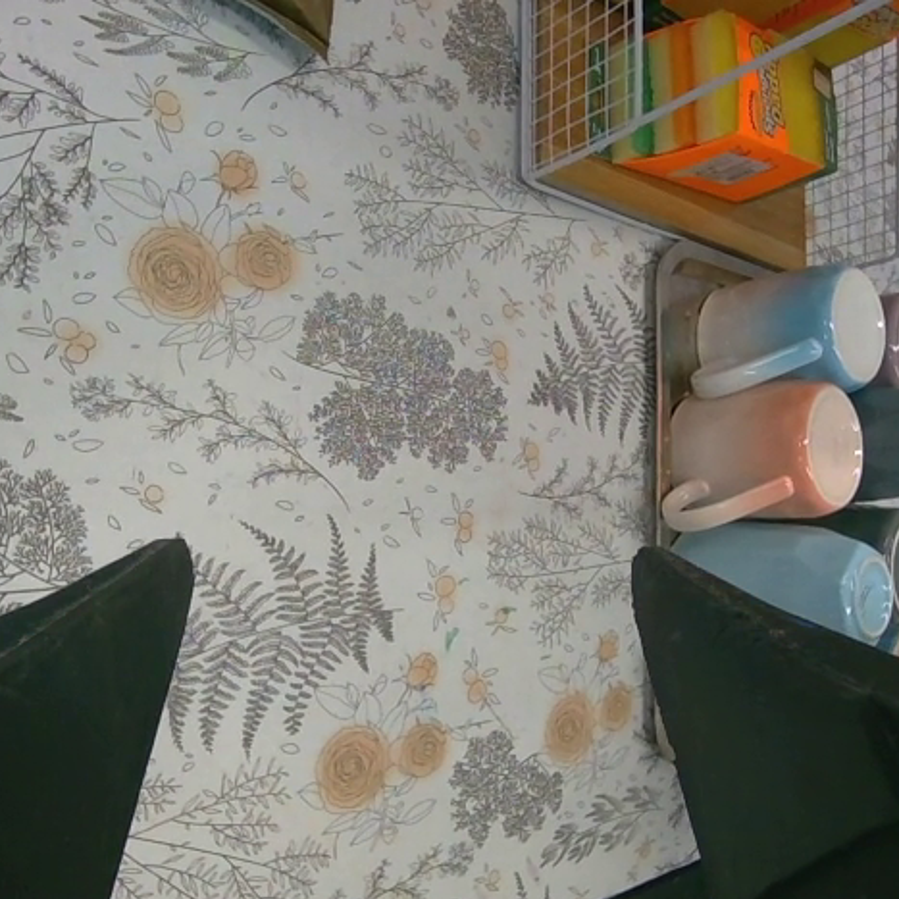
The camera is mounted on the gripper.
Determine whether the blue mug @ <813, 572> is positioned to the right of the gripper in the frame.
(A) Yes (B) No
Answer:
(A) Yes
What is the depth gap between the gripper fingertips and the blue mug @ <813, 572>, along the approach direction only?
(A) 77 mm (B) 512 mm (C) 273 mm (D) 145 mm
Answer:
(D) 145 mm
